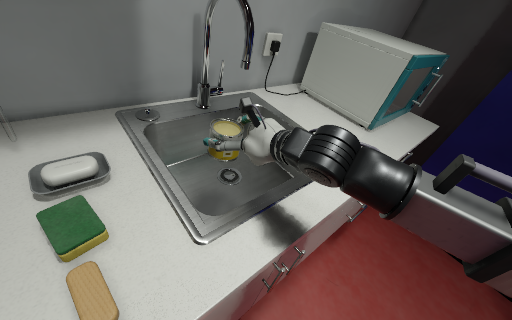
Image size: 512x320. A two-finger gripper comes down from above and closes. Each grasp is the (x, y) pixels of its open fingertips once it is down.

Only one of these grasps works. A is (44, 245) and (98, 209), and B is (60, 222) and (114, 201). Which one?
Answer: A

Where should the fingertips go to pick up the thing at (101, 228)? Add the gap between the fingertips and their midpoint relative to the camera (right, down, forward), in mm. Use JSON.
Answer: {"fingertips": [[42, 246], [104, 214]], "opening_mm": 87, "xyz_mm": [-302, 115, 365]}

